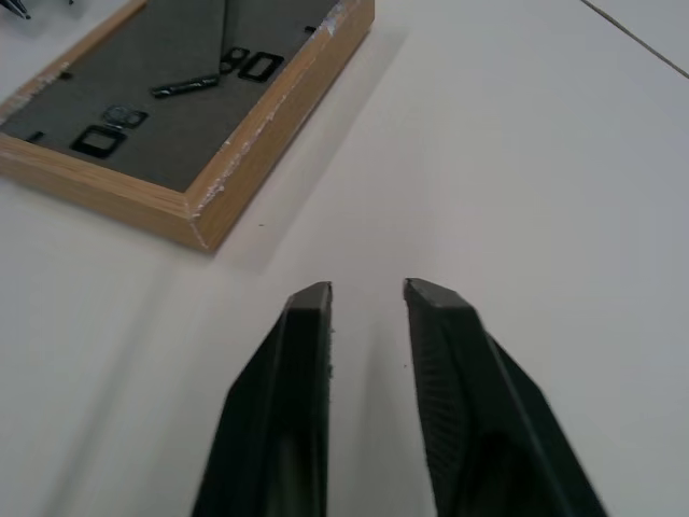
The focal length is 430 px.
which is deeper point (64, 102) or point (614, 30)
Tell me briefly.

Point (614, 30) is the more distant one.

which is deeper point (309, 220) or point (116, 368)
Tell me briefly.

Point (309, 220) is the more distant one.

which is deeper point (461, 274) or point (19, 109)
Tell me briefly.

Point (19, 109) is the more distant one.

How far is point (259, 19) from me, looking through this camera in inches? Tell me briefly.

Depth: 8 inches.

